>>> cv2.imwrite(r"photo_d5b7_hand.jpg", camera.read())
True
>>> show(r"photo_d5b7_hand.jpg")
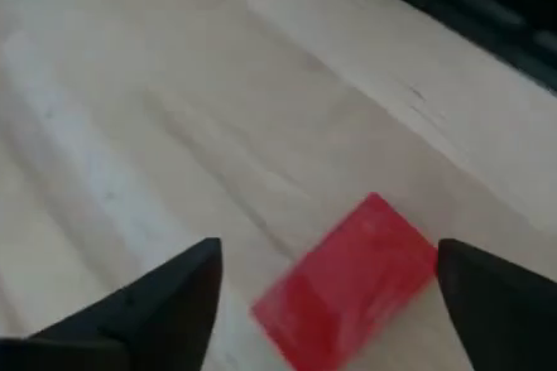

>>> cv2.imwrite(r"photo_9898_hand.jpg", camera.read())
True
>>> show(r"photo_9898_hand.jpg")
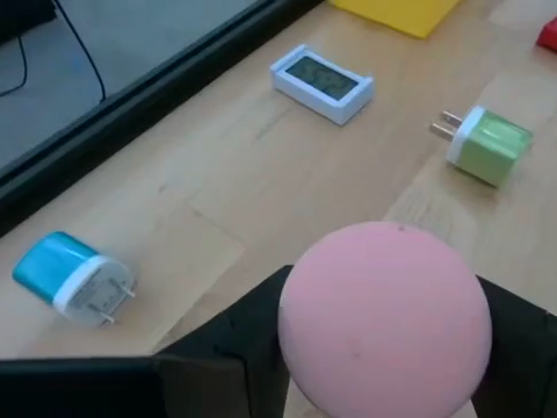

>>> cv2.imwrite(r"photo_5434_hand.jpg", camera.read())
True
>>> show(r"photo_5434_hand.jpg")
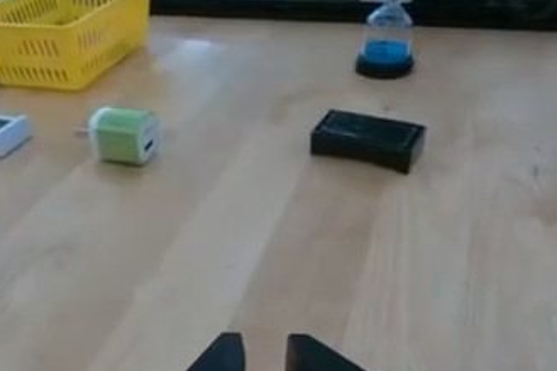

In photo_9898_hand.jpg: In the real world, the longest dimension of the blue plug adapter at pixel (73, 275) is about 4.4 centimetres.
